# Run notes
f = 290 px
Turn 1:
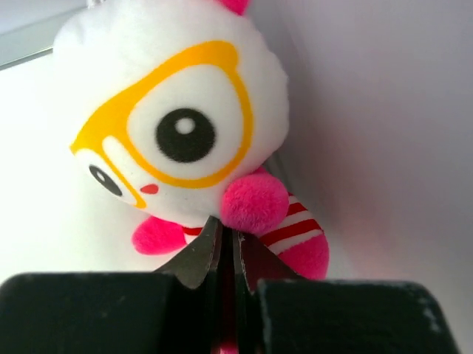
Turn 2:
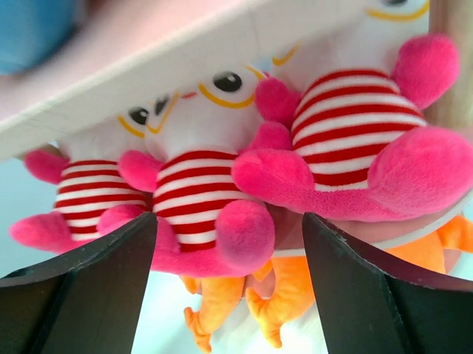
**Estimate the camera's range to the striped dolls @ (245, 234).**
16.6 centimetres

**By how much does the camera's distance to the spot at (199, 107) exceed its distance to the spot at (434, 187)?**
9.7 centimetres

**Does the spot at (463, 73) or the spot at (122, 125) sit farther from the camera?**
the spot at (122, 125)

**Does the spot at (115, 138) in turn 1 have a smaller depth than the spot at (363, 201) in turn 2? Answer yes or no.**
yes

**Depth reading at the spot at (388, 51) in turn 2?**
17.0 centimetres

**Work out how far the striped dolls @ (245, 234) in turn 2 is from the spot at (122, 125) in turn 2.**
17.7 centimetres

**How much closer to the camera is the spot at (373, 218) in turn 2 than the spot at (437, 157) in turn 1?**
4.9 centimetres

